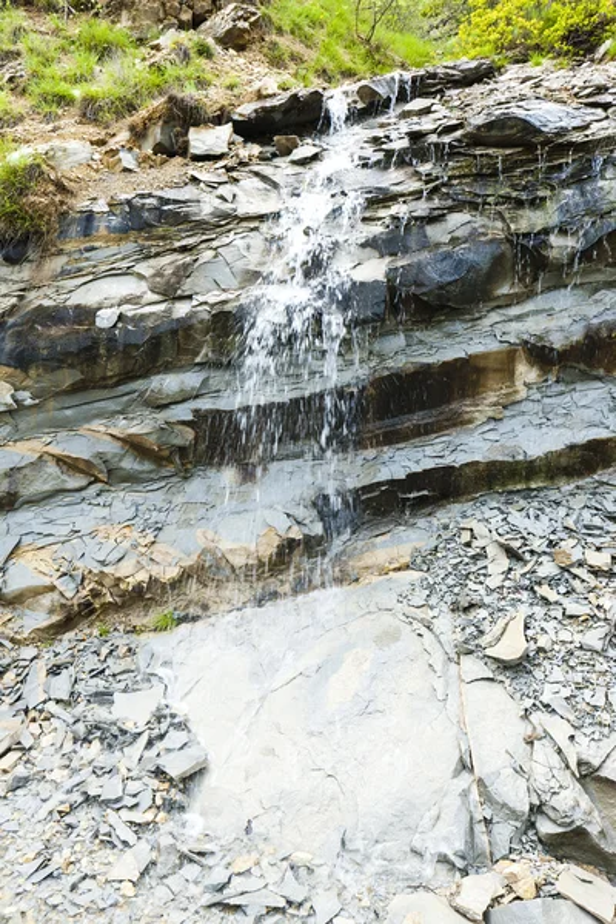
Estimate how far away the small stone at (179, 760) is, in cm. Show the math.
Endpoints: (160, 770), (205, 752)
Physical span ≈ 37.4 cm
Apparent span = sqrt((205 - 160)^2 + (770 - 752)^2) = 48 px
Focal length ≈ 530 px
Depth = focal length * physical span / apparent span = 530 * 37.4 / 48 = 413.0 cm
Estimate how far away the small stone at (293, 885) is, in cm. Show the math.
Endpoints: (281, 879), (305, 900)
Physical span ≈ 19.7 cm
Apparent span = sqrt((305 - 281)^2 + (900 - 879)^2) = 32 px
Depth = focal length * physical span / apparent span = 530 * 19.7 / 32 = 326.3 cm
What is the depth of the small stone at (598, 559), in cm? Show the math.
Endpoints: (584, 560), (611, 560)
Physical span ≈ 25.6 cm
Apparent span = 611 - 584 = 27 px
Depth = focal length * physical span / apparent span = 530 * 25.6 / 27 = 502.5 cm
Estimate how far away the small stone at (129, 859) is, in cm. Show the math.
Endpoints: (145, 840), (113, 881)
Physical span ≈ 33.4 cm
Apparent span = sqrt((145 - 113)^2 + (881 - 840)^2) = 52 px
Depth = focal length * physical span / apparent span = 530 * 33.4 / 52 = 340.4 cm
